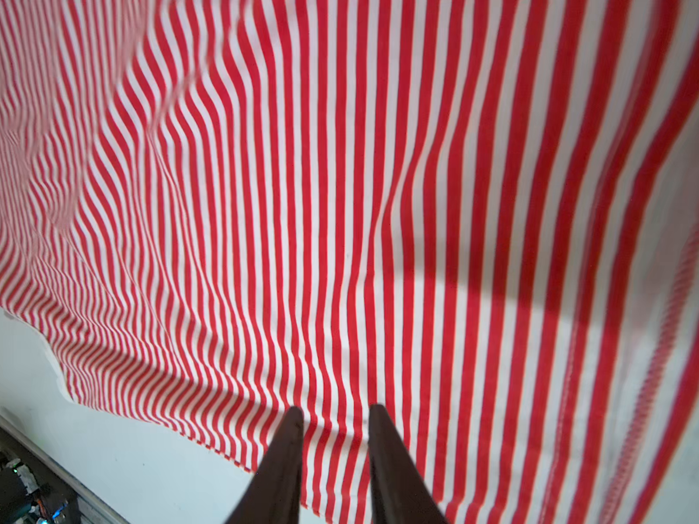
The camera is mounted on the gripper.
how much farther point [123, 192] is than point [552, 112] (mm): 91
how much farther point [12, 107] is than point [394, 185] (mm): 95
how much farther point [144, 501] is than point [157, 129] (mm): 118
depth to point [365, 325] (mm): 154
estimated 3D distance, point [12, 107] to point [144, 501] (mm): 364
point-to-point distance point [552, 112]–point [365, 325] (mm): 113
